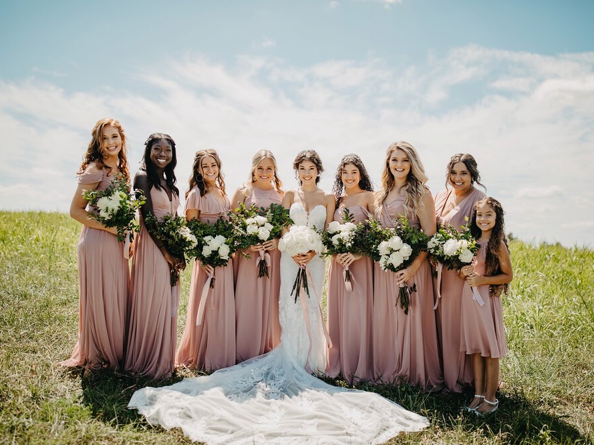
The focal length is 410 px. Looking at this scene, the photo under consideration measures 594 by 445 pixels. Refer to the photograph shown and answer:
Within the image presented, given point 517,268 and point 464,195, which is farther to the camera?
point 517,268

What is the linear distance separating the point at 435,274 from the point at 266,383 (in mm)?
2880

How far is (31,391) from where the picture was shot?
532 cm

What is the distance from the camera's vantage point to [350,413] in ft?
16.1

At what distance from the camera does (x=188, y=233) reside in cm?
614

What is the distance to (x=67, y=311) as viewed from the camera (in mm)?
8957

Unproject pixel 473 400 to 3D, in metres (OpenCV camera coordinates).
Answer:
(2.31, 2.33, 5.34)

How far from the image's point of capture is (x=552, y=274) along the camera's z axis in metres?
11.2

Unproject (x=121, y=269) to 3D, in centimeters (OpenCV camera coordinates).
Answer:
(-251, 68, 602)

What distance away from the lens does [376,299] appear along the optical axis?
6.32m

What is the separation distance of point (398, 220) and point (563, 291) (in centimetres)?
682

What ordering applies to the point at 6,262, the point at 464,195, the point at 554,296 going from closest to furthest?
the point at 464,195 → the point at 554,296 → the point at 6,262

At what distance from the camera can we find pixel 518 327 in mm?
8413

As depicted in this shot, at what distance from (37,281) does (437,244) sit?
9.65m

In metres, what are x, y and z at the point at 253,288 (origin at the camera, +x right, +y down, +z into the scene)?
(-0.71, 1.08, 6.80)

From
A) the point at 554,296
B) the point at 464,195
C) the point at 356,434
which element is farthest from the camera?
the point at 554,296

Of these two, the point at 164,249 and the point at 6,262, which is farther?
the point at 6,262

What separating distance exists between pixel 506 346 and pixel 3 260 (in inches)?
513

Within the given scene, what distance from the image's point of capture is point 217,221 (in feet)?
21.8

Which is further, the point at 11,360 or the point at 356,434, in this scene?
the point at 11,360

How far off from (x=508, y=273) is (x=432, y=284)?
1.19 metres

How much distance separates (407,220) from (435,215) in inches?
20.6

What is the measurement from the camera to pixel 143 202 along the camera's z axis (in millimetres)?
5841
